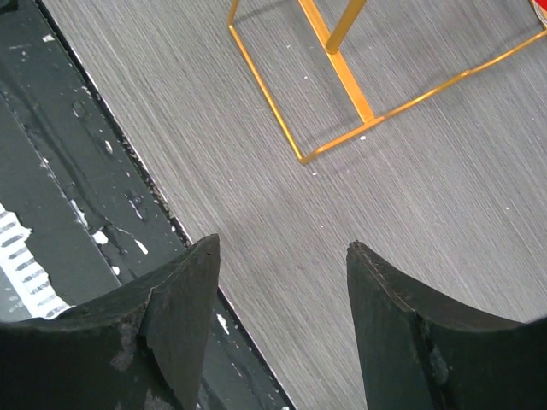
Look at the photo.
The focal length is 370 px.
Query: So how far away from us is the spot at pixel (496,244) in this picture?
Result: 14.6 inches
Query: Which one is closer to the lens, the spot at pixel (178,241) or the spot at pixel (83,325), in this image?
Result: the spot at pixel (83,325)
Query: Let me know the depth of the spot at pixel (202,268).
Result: 4.9 inches
